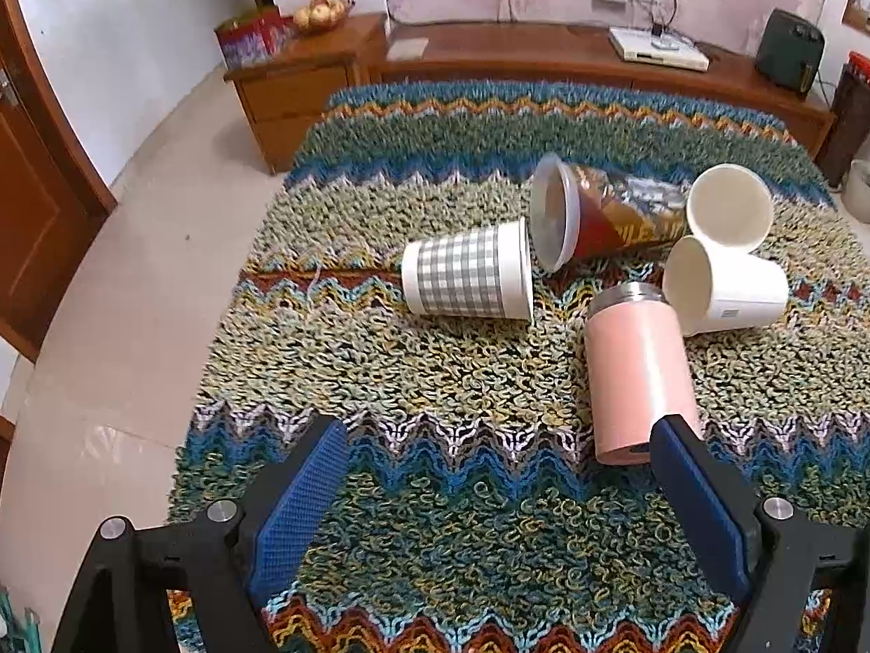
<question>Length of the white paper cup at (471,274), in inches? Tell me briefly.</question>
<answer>3.4 inches, roughly.</answer>
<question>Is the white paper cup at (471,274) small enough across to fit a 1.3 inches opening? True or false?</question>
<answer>false</answer>
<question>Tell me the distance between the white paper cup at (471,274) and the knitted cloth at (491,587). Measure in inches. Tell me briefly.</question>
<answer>The distance is about 7.7 inches.</answer>
